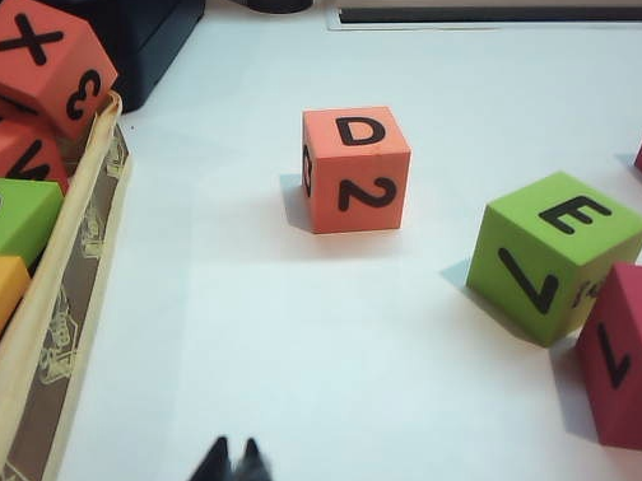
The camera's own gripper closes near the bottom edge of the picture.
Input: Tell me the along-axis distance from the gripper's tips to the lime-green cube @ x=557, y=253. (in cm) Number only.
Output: 13.8
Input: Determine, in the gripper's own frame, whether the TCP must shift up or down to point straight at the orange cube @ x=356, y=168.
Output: down
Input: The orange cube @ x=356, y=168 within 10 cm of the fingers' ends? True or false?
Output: False
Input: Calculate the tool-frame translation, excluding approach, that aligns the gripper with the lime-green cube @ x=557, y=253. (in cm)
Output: right by 11.6; down by 4.4
